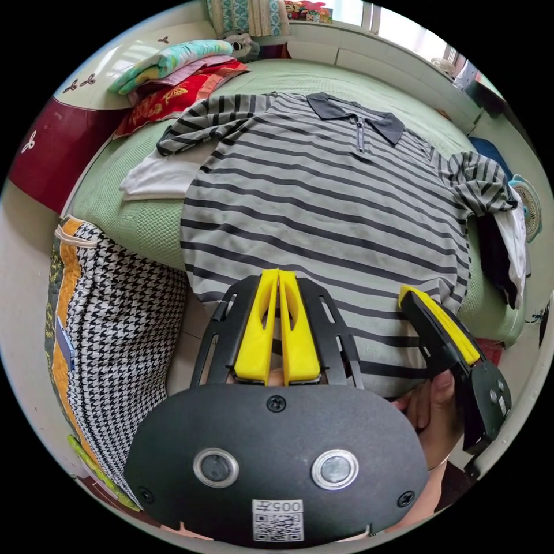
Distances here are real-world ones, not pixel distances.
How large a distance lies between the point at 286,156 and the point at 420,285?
30.3cm

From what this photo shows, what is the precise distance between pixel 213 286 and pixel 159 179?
25.2 cm

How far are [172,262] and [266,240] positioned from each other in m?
0.187

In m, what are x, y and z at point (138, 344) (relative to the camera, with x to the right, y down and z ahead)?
(-0.445, 0.199, 0.376)

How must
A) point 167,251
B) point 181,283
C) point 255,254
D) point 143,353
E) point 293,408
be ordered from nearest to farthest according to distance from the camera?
point 293,408 < point 255,254 < point 167,251 < point 143,353 < point 181,283

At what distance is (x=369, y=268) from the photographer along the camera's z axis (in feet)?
0.677

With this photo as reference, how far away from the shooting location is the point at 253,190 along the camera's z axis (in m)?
0.224

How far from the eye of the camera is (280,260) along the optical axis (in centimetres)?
20.3

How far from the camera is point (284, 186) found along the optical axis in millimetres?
225

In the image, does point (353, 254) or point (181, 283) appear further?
point (181, 283)

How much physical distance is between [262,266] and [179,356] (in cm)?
67.2

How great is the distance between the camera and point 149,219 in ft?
0.753

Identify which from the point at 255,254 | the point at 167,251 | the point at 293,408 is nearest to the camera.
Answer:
the point at 293,408

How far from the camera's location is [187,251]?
0.224m

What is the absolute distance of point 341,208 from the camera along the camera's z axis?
0.217 meters

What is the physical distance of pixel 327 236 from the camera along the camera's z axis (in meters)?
0.213

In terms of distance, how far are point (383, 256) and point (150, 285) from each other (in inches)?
22.80

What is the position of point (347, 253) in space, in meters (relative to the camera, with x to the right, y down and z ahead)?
(0.093, -0.039, 0.209)

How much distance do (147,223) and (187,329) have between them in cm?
51.6

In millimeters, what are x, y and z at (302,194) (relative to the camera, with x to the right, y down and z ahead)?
(35, -130, 222)

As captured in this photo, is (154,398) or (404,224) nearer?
(404,224)

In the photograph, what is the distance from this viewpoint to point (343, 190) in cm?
22.1
